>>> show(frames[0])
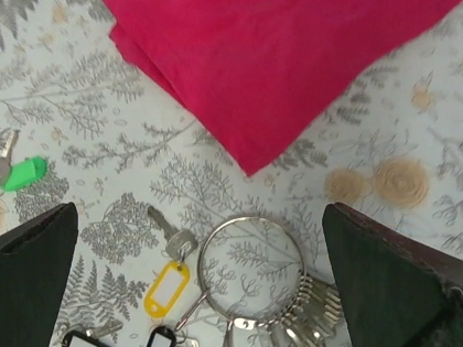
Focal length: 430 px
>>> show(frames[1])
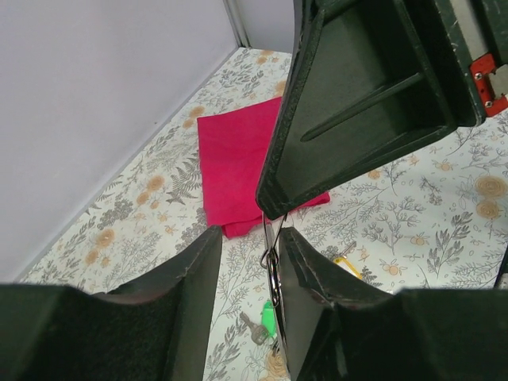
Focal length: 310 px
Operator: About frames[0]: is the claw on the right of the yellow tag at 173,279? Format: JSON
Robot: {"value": true}
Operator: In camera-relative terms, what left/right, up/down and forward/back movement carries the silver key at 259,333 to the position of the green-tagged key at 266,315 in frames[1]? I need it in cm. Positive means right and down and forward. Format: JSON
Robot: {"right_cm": 1.0, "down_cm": -2.1, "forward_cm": 1.0}
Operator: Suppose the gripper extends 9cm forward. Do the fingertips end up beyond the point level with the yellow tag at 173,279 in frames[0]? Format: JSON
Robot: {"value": true}
